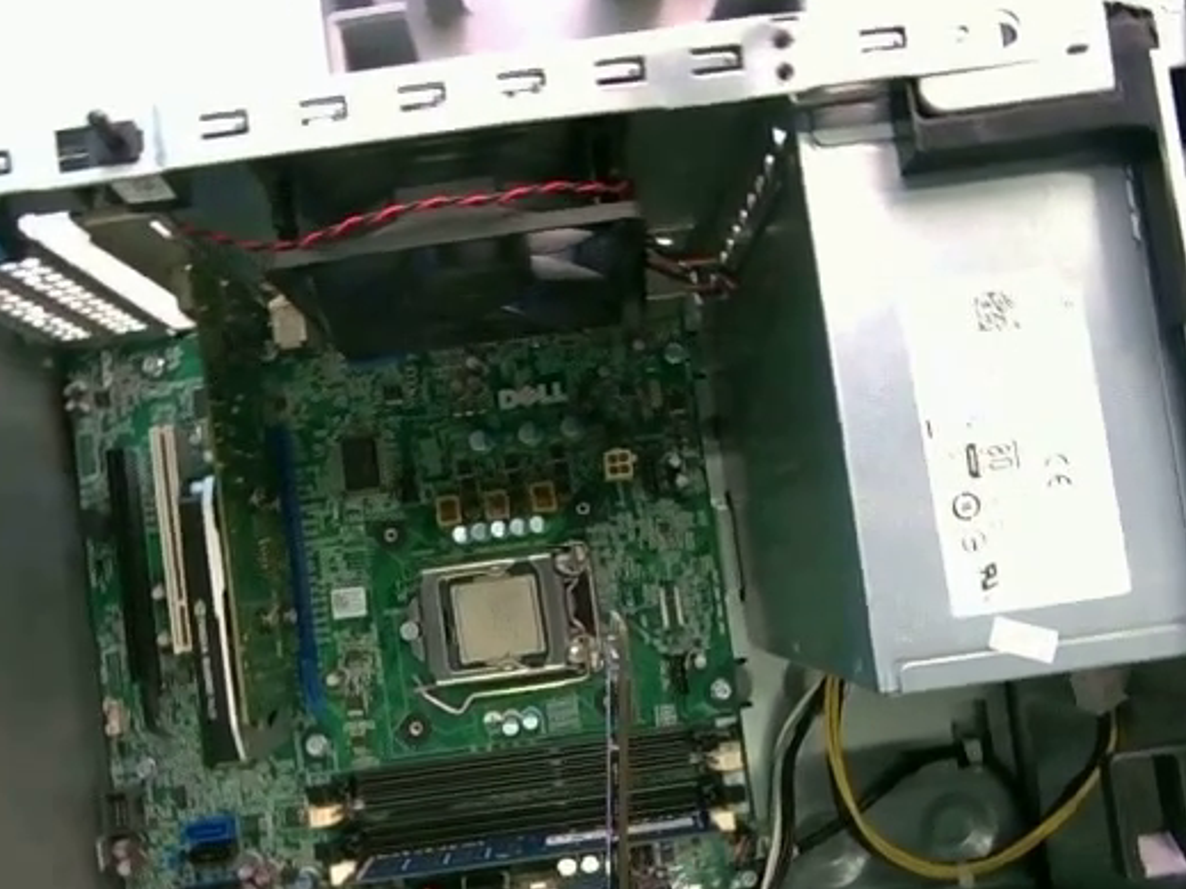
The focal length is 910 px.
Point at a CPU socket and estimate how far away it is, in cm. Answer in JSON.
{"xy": [501, 618], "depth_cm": 34.4}
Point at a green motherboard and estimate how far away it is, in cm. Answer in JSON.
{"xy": [364, 567], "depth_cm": 35.0}
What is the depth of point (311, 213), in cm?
21.4
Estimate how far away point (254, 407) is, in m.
0.32
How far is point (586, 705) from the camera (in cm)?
34.9
